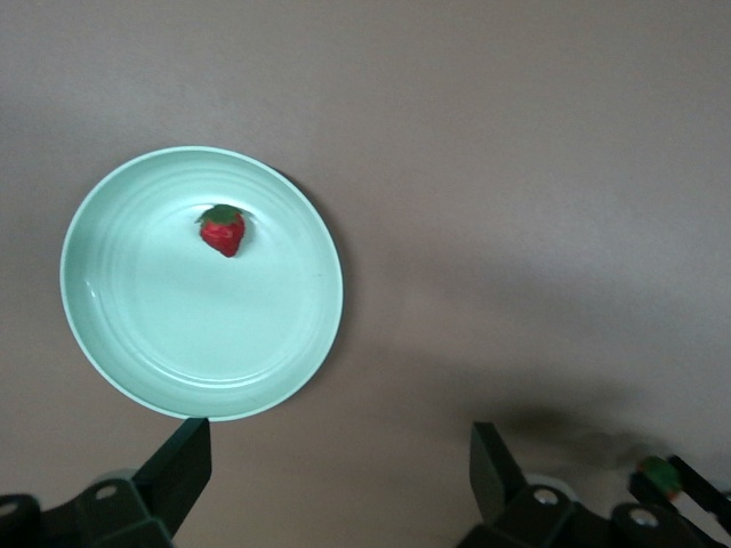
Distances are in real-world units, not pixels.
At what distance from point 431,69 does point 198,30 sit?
164 millimetres

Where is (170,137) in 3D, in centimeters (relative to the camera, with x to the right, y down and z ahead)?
(-14.3, -10.2, 31.6)

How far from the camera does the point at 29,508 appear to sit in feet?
0.317

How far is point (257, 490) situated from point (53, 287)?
8.96 inches

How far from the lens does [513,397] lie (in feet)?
1.167

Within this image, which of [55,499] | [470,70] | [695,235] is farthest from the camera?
[55,499]

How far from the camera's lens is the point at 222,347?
0.337 meters

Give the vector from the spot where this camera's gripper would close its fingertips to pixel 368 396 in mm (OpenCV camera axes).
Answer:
(10, 32, 189)

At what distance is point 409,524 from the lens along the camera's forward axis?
0.374 m

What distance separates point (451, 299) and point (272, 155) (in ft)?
0.561

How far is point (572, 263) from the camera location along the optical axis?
0.337m

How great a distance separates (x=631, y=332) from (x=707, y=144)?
150mm

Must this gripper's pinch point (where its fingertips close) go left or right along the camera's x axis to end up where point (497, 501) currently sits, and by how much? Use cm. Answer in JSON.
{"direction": "right", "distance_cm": 4.5}

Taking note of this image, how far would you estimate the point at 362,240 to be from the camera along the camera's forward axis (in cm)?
33.1

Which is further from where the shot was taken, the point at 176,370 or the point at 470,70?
the point at 176,370

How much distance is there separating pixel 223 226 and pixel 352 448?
20.3 centimetres

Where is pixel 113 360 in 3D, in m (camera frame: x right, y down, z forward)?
(-0.190, 0.061, 0.327)

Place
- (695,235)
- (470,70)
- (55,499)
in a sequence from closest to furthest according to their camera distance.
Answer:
(470,70), (695,235), (55,499)

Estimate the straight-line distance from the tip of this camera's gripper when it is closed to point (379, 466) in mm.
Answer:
221

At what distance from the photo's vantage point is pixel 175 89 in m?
0.310

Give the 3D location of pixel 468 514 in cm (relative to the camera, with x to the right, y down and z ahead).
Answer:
(8.5, 20.0, 37.3)

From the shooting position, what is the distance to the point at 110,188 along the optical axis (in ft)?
0.990

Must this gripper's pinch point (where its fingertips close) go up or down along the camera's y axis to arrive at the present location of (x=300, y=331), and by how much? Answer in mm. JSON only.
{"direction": "up", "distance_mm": 23}

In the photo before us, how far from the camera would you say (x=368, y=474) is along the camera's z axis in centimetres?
36.5

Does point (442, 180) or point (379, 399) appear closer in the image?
point (442, 180)

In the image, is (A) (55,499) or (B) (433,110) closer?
(B) (433,110)

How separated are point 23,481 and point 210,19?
0.392 meters
